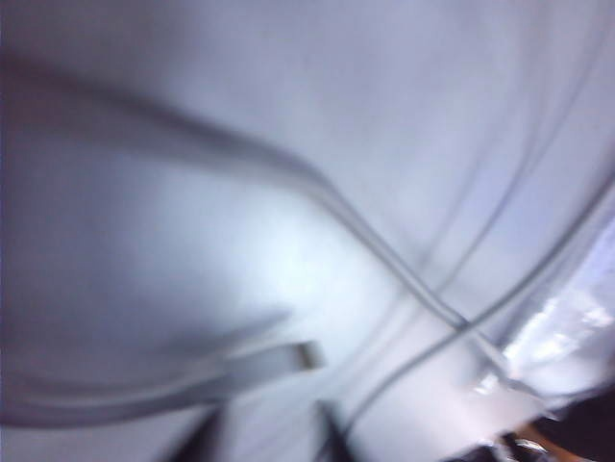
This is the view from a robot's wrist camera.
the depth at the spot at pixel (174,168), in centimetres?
Looking through the camera, the spot at pixel (174,168) is about 7.0 centimetres away.
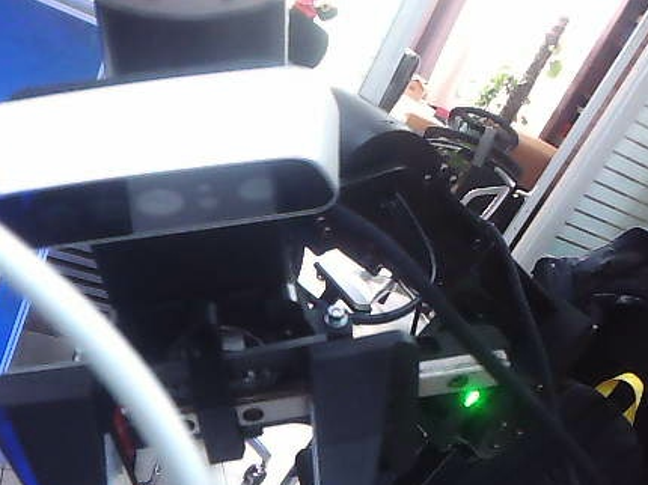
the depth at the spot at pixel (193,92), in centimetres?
Looking through the camera, the spot at pixel (193,92) is about 13.6 centimetres away.
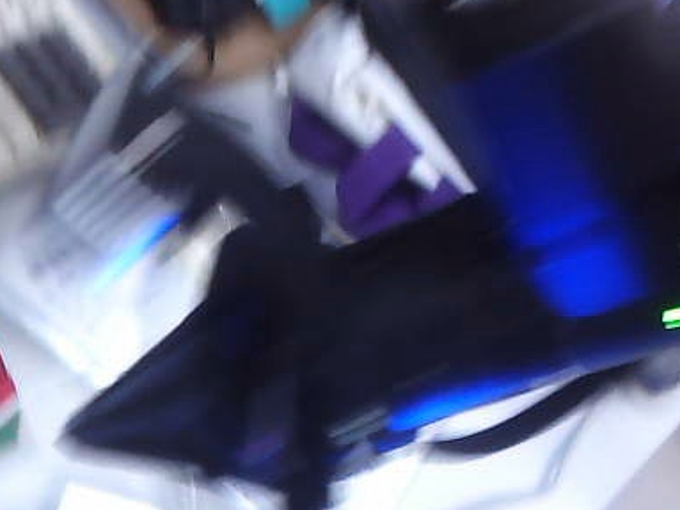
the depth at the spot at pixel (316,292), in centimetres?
Looking through the camera, the spot at pixel (316,292) is about 21.1 centimetres away.
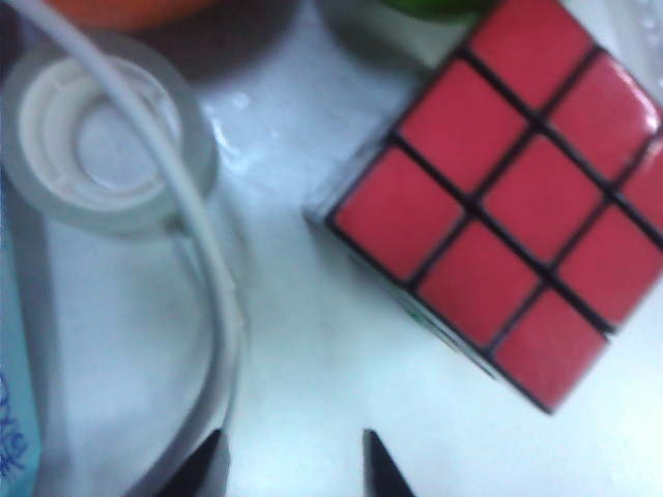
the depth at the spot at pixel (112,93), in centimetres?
Looking through the camera, the spot at pixel (112,93) is about 10.6 centimetres away.
